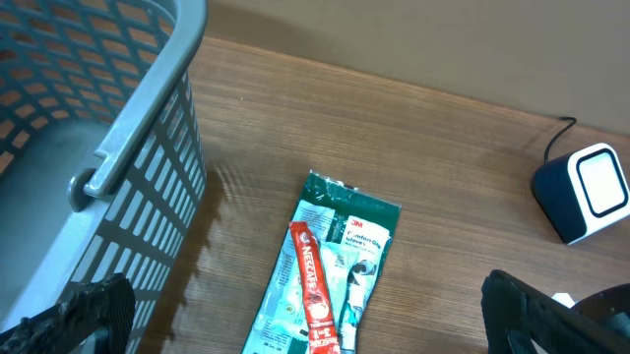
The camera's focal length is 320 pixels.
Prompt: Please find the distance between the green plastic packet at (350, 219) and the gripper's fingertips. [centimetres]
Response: 34.0 centimetres

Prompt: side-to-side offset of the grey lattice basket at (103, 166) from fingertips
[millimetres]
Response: left by 100 millimetres

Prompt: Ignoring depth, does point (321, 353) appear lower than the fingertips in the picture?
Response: yes

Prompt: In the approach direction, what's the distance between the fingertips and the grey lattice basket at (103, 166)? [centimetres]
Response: 6.6 centimetres

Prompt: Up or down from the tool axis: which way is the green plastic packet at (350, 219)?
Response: down

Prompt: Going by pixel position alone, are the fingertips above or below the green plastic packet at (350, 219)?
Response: below

